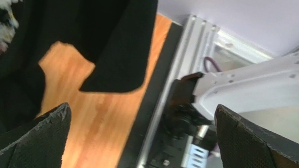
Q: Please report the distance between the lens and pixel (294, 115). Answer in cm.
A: 67.2
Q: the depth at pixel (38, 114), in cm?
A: 47.6
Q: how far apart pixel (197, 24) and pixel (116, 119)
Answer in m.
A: 0.350
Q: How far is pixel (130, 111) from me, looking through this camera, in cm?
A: 54.1
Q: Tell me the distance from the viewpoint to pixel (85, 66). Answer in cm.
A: 55.0
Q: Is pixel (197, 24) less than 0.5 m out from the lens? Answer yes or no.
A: no
